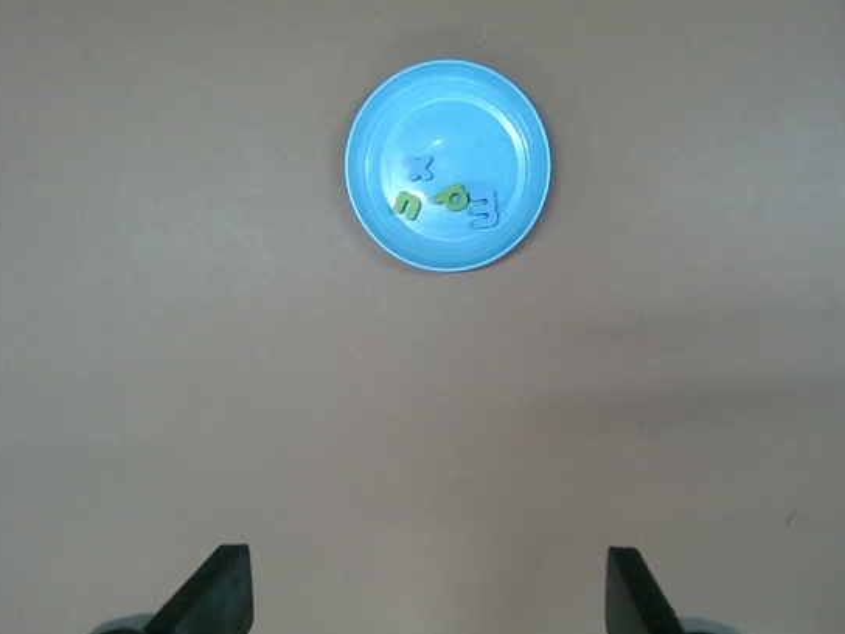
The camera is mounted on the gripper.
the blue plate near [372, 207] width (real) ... 7.9 inches
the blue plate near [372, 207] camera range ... 23.5 inches
